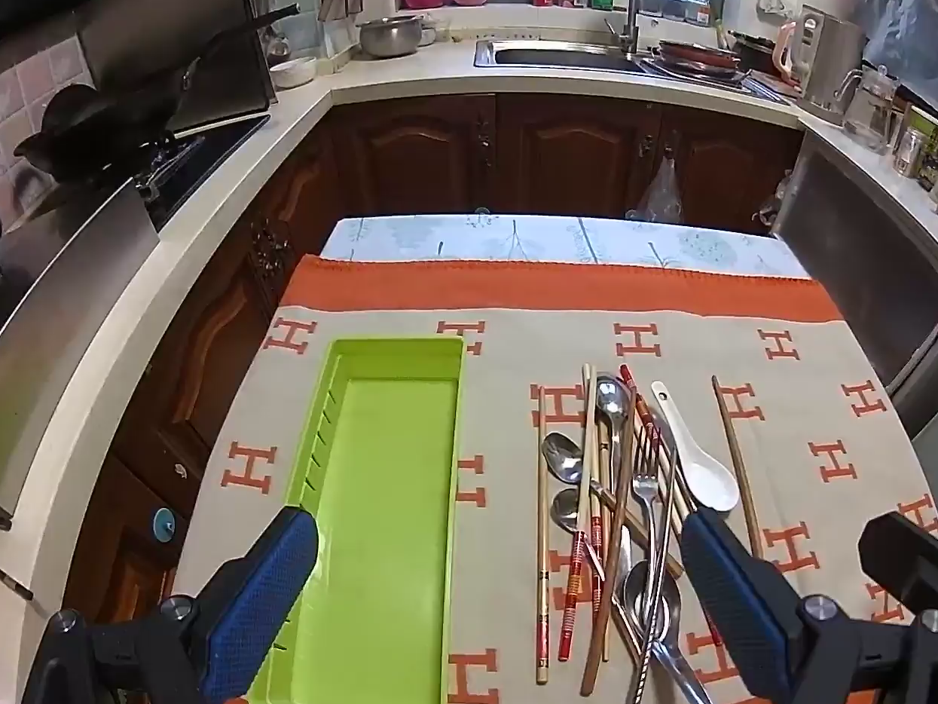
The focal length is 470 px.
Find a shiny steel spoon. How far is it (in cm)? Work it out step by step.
Location: (564, 456)
Endpoints: (561, 433), (561, 481)
Apparent span = 481 - 433 = 48 px
True span ≈ 3.8 cm
Depth = focal length * true span / apparent span = 470 * 3.8 / 48 = 37.2 cm
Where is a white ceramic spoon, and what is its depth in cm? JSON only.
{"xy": [710, 483], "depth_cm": 33.3}
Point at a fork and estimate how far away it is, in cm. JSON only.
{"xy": [644, 483], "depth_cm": 33.8}
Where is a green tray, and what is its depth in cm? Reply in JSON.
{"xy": [359, 653], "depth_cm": 25.5}
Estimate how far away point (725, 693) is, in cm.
23.1
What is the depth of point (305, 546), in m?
0.100
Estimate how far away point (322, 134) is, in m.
0.817
